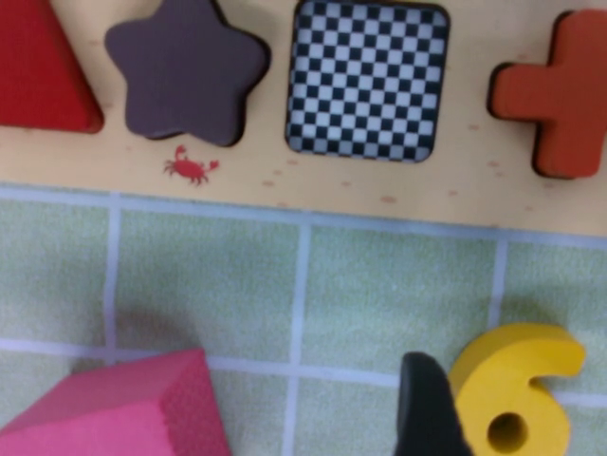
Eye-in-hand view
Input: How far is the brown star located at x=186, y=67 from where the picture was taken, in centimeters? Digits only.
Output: 13.3
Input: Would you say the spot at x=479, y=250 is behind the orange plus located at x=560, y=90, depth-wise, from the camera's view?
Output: yes
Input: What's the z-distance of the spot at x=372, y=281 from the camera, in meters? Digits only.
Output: 0.154
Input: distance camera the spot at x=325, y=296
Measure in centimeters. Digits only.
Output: 15.5
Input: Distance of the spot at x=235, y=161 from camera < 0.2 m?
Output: yes
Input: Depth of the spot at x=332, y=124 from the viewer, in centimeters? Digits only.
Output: 14.1
